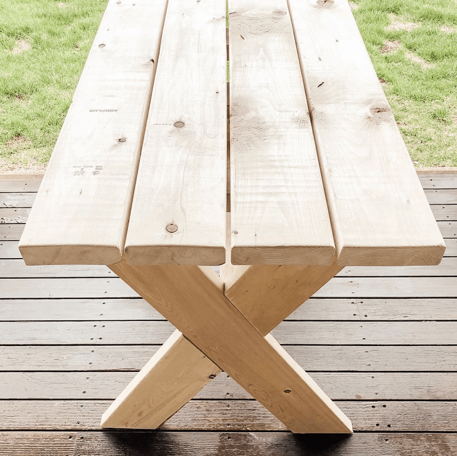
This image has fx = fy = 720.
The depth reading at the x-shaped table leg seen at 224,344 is 169 cm.
